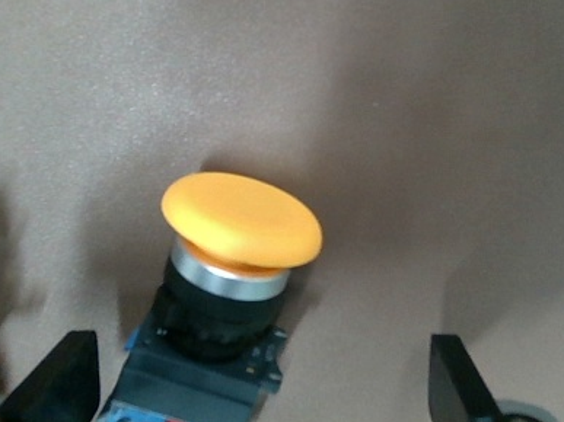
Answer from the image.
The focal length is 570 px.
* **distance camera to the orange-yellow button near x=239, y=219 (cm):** 12.5
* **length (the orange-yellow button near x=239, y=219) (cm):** 3.7
